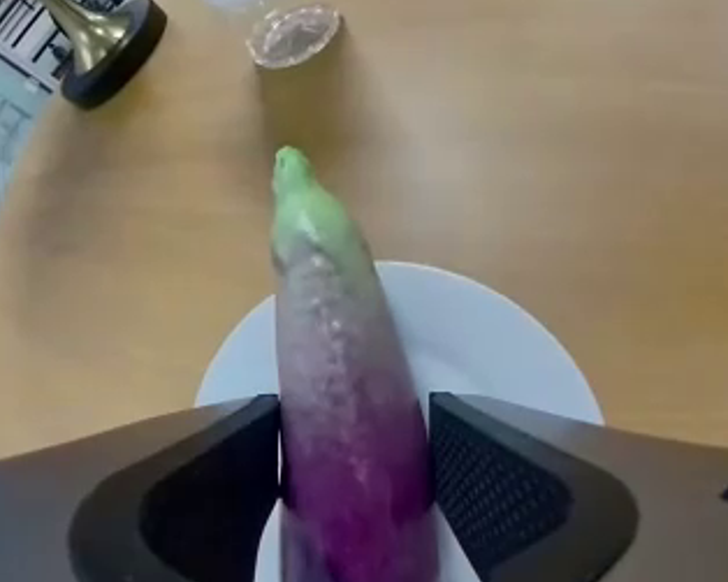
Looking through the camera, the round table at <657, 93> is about 115 mm away.
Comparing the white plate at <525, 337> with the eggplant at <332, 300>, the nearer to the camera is the eggplant.
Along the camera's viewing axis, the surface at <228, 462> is 72 mm out.
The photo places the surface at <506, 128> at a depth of 135 mm.
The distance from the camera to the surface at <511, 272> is 126 mm.
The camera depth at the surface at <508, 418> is 79 mm.
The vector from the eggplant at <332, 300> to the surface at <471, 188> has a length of 84 mm.
